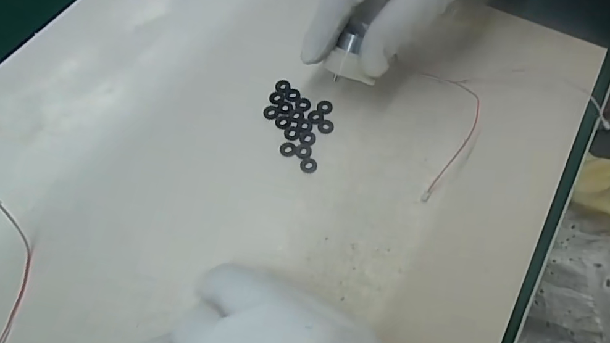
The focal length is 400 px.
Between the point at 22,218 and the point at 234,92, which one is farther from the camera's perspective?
the point at 234,92

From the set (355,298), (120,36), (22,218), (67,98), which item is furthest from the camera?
(120,36)

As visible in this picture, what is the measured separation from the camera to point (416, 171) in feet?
0.815

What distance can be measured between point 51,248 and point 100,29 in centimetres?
17.5

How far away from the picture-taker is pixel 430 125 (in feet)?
0.865

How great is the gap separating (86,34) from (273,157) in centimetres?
18.5

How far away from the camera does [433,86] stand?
0.904 feet

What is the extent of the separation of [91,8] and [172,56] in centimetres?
8.6

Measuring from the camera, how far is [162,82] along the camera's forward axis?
0.291 m

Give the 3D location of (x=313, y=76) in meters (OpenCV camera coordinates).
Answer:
(0.006, -0.068, 0.283)

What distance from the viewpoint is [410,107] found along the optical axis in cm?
27.1

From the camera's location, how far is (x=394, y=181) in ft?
0.809

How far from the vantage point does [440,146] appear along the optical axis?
25.6 centimetres

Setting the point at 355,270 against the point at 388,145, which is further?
the point at 388,145

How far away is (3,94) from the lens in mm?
276

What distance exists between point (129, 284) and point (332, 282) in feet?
0.379

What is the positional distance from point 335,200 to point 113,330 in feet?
0.473

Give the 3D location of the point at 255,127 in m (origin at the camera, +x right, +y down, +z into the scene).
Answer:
(-0.033, -0.030, 0.268)

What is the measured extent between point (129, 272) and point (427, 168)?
189 mm

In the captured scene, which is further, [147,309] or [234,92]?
[234,92]

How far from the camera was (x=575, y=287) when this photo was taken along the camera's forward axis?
0.252 metres

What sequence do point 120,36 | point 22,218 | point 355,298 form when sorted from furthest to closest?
point 120,36
point 22,218
point 355,298

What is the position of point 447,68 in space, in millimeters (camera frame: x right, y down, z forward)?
(102, -74, 284)
